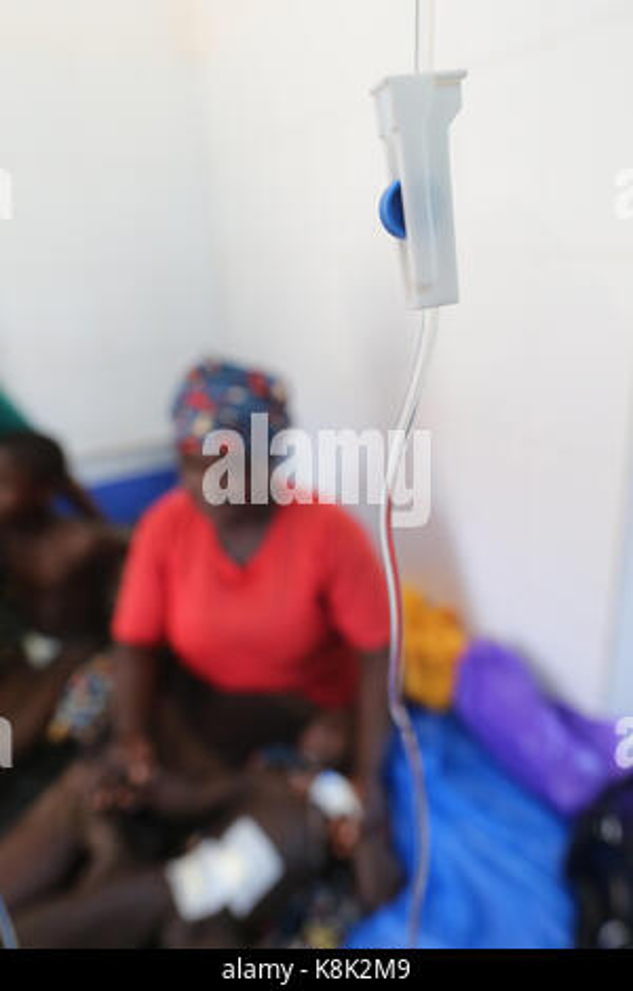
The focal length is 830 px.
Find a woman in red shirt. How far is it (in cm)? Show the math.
Pixel: (254, 606)
Opposite edges: (190, 374), (372, 812)
Apparent size = √((372 - 190)² + (812 - 374)²) = 474 px
Physical size ≈ 80.0 cm
Depth = focal length · physical size / apparent size = 830 · 80.0 / 474 = 140.1 cm
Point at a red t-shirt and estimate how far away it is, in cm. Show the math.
Pixel: (256, 599)
Opposite edges: (123, 578), (387, 620)
Apparent size = √((387 - 123)² + (620 - 578)²) = 267 px
Physical size ≈ 44.8 cm
Depth = focal length · physical size / apparent size = 830 · 44.8 / 267 = 139.3 cm
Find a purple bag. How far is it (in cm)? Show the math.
Pixel: (534, 730)
Opposite edges: (463, 663), (600, 789)
Apparent size = √((600 - 463)² + (789 - 663)²) = 186 px
Physical size ≈ 31.2 cm
Depth = focal length · physical size / apparent size = 830 · 31.2 / 186 = 139.2 cm
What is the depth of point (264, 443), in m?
1.193
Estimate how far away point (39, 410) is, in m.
1.694
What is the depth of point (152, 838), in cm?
132.3
